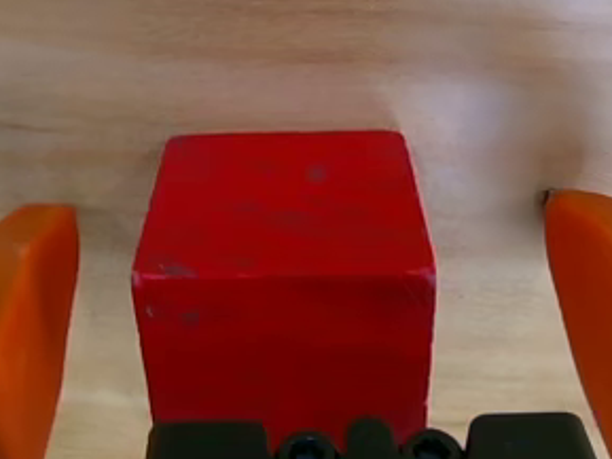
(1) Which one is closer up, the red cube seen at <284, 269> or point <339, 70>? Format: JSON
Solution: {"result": "red cube seen at <284, 269>"}
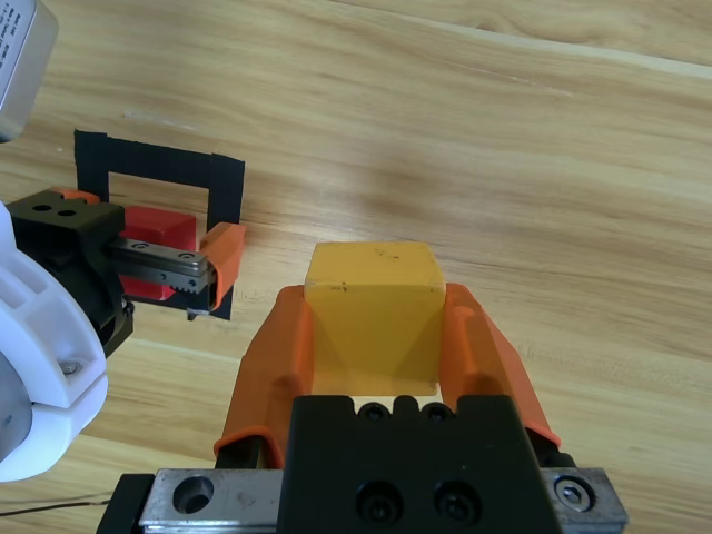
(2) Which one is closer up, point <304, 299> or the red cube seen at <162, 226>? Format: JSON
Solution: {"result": "point <304, 299>"}
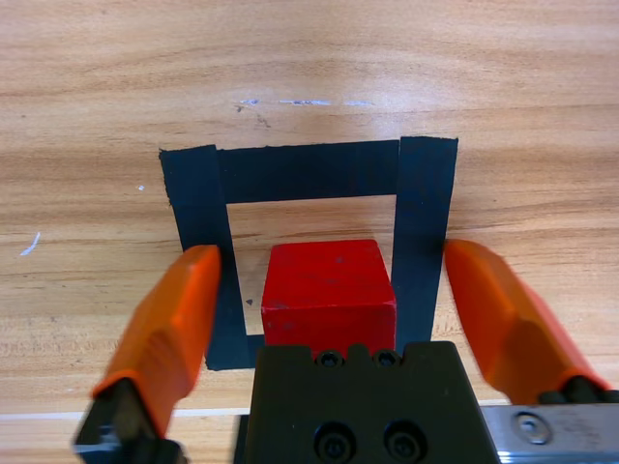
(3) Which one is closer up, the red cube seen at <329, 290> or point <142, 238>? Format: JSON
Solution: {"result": "red cube seen at <329, 290>"}
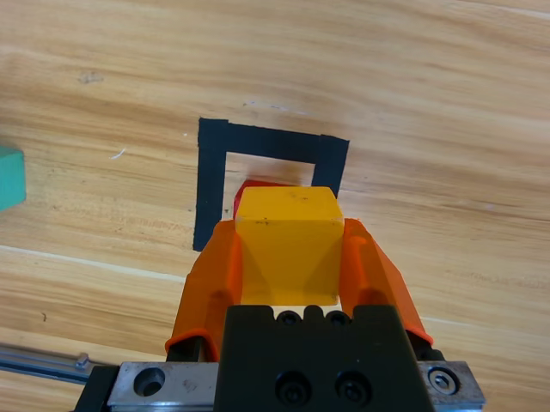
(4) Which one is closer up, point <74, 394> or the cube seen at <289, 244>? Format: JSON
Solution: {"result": "cube seen at <289, 244>"}
